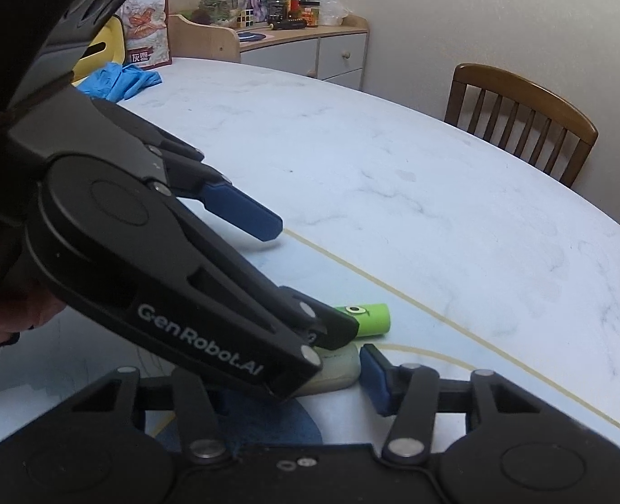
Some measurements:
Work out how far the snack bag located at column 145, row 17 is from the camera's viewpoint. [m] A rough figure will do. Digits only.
0.49
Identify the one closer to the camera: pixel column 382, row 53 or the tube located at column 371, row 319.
tube located at column 371, row 319
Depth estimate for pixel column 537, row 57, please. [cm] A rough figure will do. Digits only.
69
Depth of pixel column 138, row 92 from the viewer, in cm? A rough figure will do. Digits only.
46
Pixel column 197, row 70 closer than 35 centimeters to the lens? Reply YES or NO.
NO
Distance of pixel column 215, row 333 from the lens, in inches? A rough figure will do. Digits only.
3
